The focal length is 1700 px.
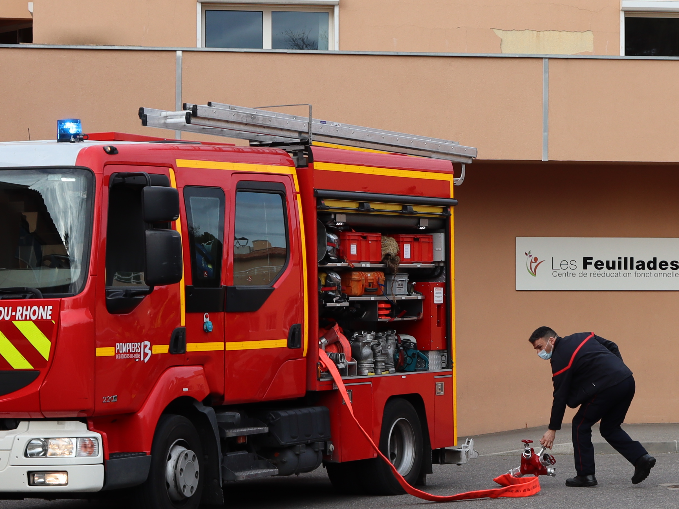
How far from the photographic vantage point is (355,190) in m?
15.0

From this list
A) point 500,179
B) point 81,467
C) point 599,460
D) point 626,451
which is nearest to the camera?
point 81,467

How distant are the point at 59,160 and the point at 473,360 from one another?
35.6 ft

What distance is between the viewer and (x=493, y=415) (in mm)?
22731

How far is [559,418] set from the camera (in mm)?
15825

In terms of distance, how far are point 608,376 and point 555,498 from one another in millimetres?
1352

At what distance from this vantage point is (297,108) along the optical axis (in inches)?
854

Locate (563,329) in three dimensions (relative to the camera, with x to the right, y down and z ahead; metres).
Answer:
(3.01, 1.01, 22.77)

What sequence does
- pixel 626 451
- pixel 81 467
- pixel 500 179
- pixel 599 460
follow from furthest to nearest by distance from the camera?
1. pixel 500 179
2. pixel 599 460
3. pixel 626 451
4. pixel 81 467

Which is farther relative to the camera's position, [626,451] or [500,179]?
[500,179]

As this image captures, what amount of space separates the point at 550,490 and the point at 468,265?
714 cm

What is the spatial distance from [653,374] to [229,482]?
33.8ft

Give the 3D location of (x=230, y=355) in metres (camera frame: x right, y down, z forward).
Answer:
(-0.85, 0.79, 13.52)

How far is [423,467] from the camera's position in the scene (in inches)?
630

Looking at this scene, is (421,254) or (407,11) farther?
(407,11)

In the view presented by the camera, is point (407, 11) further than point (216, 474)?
Yes

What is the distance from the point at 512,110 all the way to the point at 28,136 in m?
6.54

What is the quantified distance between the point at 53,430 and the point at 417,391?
4.53m

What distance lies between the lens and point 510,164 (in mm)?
22760

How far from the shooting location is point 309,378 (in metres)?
14.4

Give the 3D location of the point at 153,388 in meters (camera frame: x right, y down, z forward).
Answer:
(-1.36, 0.99, 12.77)

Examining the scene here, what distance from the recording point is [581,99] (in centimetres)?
2170

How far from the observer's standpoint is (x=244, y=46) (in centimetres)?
2416
